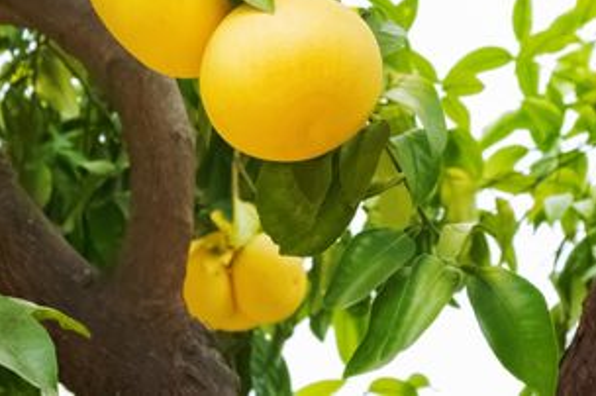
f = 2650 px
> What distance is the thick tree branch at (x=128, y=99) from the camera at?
about 8.2 ft
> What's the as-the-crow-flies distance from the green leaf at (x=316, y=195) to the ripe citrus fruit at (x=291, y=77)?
about 0.6 ft
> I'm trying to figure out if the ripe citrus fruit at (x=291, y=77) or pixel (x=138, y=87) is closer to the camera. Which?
the ripe citrus fruit at (x=291, y=77)
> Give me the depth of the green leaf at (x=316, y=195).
about 6.0 ft
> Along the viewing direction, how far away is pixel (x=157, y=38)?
about 5.6 ft
